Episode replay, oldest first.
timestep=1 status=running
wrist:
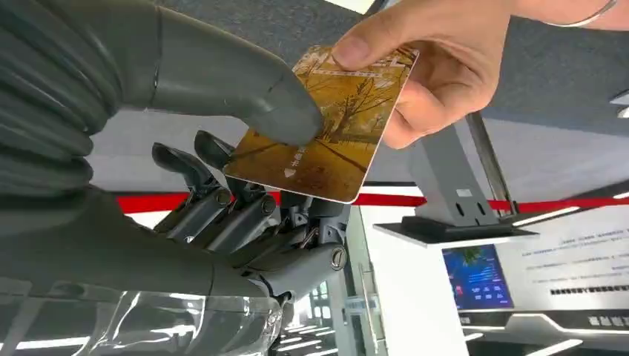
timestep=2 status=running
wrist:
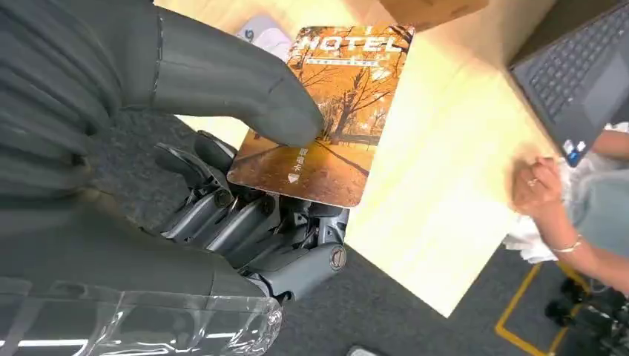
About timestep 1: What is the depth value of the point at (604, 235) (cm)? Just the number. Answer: 514
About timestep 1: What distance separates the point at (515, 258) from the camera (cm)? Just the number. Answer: 606
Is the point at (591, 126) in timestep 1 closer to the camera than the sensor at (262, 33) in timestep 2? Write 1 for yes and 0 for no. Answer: 0
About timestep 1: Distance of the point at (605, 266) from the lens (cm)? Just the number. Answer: 511
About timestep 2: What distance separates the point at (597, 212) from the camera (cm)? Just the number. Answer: 79
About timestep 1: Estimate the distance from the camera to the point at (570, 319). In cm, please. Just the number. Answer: 538
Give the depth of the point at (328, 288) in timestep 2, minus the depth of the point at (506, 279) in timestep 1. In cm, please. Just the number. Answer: -481
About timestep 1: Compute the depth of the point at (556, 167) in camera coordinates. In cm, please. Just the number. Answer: 398
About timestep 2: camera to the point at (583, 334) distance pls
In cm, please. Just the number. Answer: 201
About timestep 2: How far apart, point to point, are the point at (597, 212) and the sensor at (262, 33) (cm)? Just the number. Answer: 91
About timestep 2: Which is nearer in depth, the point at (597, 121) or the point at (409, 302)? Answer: point at (597, 121)
